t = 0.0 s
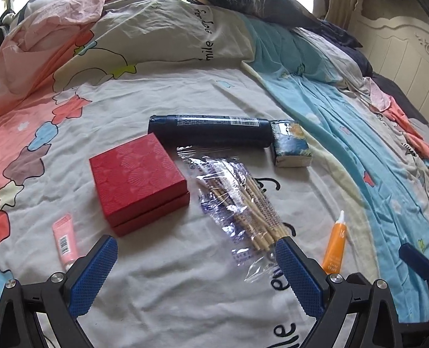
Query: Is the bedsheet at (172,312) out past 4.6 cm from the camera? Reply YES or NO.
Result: YES.
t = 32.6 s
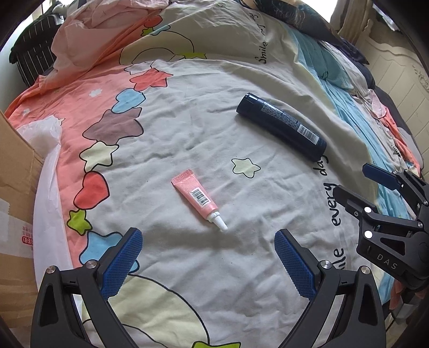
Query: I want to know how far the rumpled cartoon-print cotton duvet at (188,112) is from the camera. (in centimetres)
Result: 21.1 cm.
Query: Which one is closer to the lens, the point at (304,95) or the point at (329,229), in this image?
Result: The point at (329,229).
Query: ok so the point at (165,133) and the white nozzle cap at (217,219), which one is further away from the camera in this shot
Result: The point at (165,133).
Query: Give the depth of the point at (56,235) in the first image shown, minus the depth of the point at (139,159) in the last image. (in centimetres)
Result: -5.3 cm.
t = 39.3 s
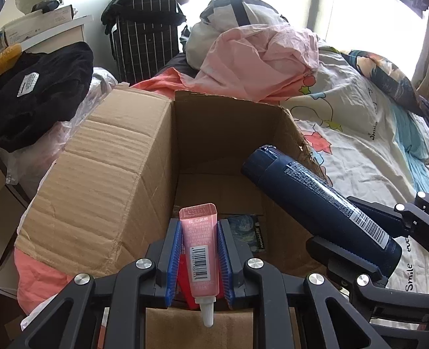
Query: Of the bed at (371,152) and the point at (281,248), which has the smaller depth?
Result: The point at (281,248).
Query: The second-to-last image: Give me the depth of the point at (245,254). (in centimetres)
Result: 14.4 cm.
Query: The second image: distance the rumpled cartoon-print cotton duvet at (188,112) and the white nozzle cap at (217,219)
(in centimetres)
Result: 15.1 cm.
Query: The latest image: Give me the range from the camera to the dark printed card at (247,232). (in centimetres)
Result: 29.4 cm.
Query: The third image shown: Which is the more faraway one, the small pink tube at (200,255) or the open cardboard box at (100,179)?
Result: The open cardboard box.
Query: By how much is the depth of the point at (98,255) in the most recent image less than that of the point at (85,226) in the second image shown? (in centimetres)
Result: 2.1 cm.
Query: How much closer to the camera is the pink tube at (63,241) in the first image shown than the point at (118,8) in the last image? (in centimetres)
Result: 43.5 cm.
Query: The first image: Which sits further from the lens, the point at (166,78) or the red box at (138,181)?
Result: The point at (166,78).
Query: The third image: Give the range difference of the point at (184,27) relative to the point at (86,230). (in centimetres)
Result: 66.0 cm.
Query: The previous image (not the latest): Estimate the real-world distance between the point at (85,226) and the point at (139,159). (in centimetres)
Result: 9.7 cm.
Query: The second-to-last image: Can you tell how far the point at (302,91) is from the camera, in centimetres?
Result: 22.4 cm.
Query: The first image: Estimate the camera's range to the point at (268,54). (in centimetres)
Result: 38.9 cm.
